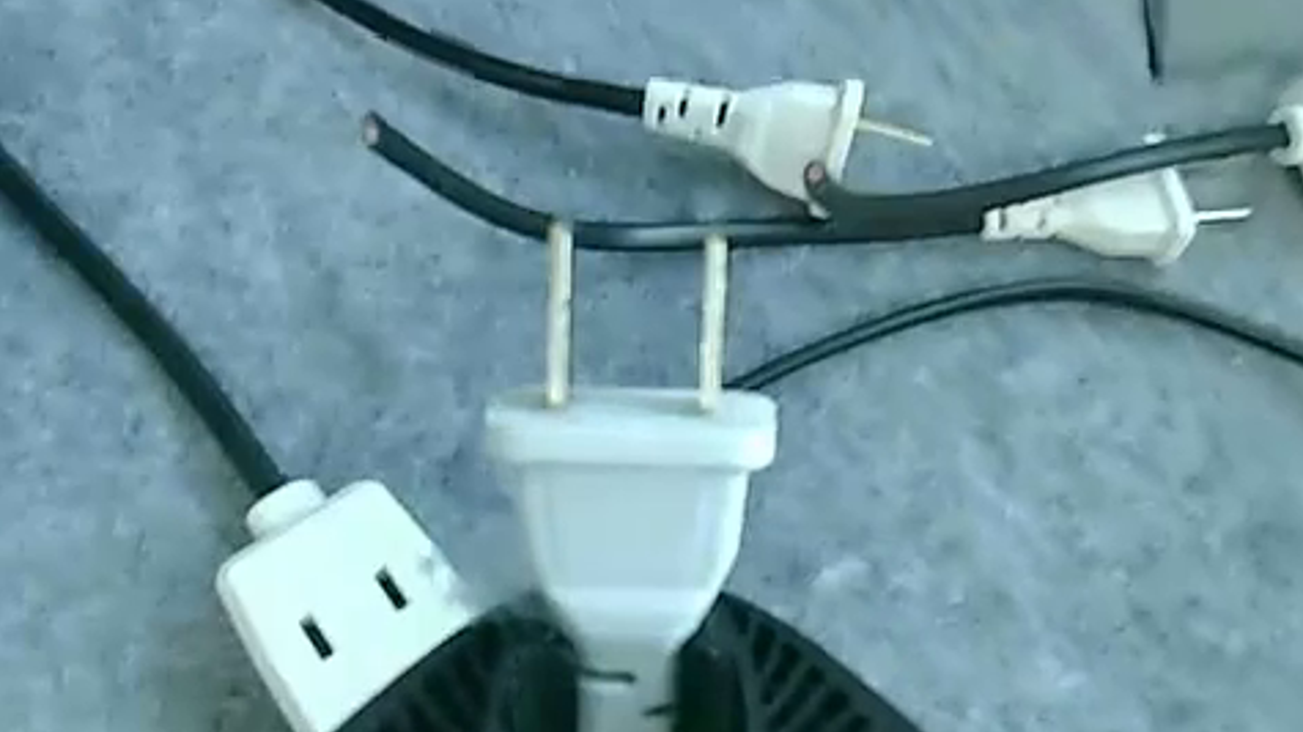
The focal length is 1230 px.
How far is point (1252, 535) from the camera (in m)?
0.23
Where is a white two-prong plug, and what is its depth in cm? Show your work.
Pixel: (1137, 215)
Endpoints: (1106, 182), (1123, 257)
Span in the image = sqrt((1123 - 1106)^2 + (257 - 182)^2) = 77 px
Physical span: about 1.5 cm
Distance = focal length * physical span / span in the image = 1230 * 1.5 / 77 = 24.0 cm
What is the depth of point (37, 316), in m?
0.21
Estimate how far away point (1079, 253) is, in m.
0.24
